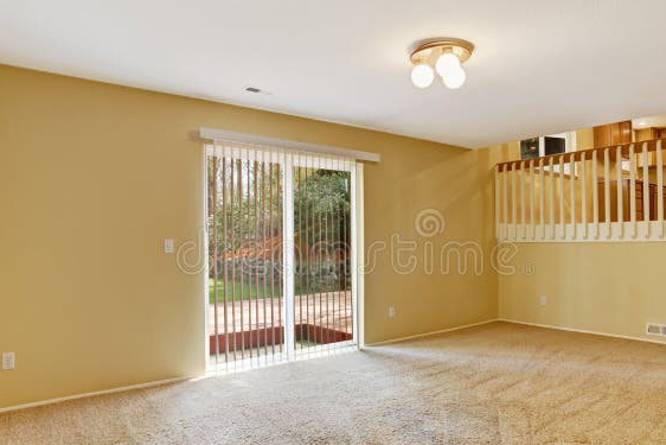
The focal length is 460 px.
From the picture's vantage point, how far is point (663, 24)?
8.75ft

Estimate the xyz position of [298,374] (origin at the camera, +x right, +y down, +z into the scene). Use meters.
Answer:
(-0.30, 1.34, 4.03)

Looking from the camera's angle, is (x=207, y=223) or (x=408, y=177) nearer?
(x=207, y=223)

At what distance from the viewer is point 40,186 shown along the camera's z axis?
343 centimetres

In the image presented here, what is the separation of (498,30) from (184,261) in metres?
2.95

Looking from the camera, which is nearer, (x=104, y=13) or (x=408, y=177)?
(x=104, y=13)

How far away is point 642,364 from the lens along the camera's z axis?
4.04 meters

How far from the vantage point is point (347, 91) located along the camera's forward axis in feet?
12.9

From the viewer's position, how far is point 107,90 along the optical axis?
12.2 ft

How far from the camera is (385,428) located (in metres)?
2.75

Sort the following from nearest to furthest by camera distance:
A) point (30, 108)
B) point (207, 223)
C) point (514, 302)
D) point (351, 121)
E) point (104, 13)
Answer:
point (104, 13) < point (30, 108) < point (207, 223) < point (351, 121) < point (514, 302)

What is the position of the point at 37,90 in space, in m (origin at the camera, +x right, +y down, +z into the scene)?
(-2.10, -0.93, 3.45)

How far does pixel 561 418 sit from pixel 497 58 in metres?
2.43

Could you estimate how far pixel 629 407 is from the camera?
299 centimetres

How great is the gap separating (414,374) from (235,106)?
2869mm

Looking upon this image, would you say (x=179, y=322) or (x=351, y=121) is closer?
(x=179, y=322)

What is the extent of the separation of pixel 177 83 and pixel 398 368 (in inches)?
120

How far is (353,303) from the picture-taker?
507cm

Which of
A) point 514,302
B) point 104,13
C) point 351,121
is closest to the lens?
point 104,13

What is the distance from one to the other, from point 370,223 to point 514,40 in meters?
2.61

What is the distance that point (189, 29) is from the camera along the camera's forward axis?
2.82m

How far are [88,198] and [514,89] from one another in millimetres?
3487

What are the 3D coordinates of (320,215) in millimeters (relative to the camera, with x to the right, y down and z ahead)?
(-118, -66, 4753)
